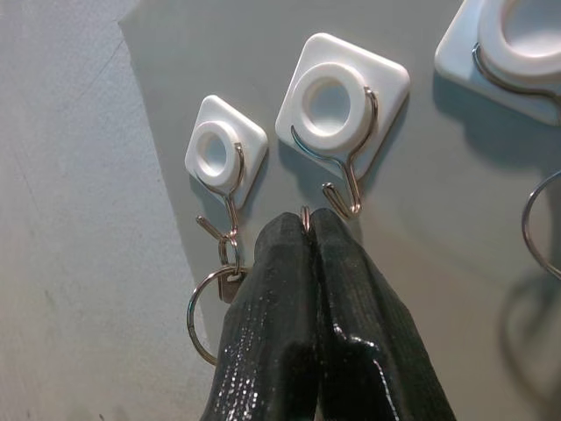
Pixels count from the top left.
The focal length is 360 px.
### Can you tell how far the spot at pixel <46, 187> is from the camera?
about 333 millimeters

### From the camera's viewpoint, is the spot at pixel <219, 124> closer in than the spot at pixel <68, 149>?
yes

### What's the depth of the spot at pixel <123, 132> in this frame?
about 234 millimeters

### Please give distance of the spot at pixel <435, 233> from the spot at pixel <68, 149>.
about 290 millimeters

